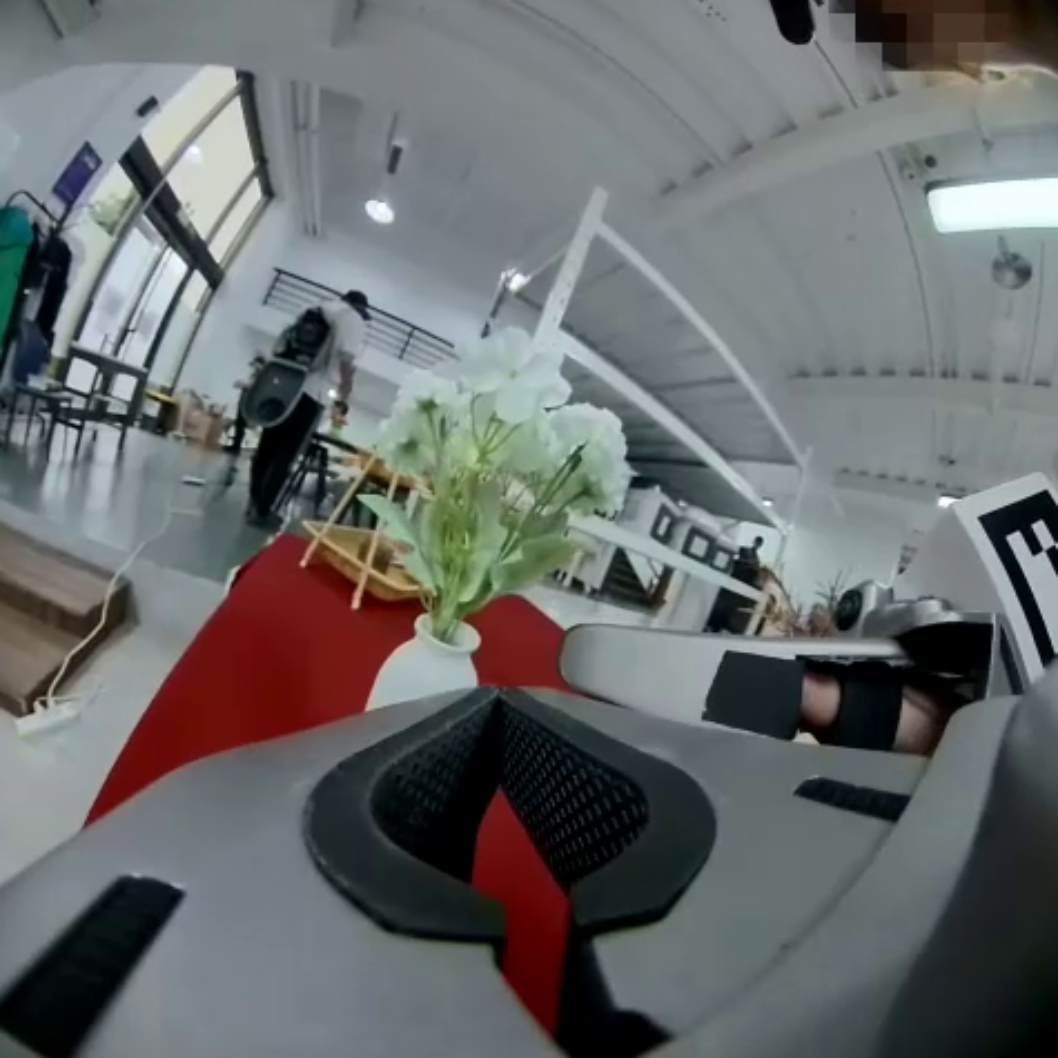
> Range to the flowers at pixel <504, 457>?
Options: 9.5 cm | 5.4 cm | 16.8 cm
16.8 cm
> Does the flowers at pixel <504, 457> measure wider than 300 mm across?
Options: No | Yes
No
